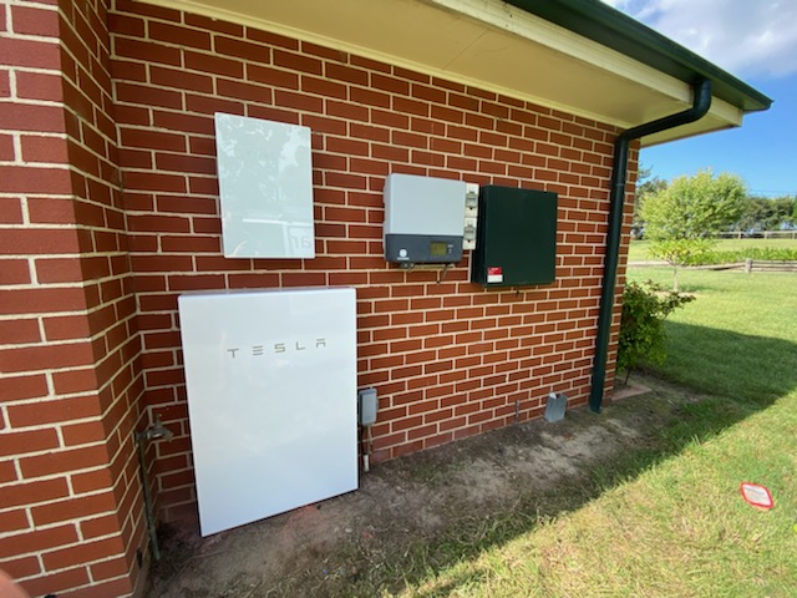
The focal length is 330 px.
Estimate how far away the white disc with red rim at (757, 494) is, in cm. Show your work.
Edges: (739, 489), (773, 501)
Physical span ~ 20.5 cm
Span in pixels = sqrt((773 - 739)**2 + (501 - 489)**2) = 36 px
Depth = focal length * physical span / span in pixels = 330 * 20.5 / 36 = 187.9 cm
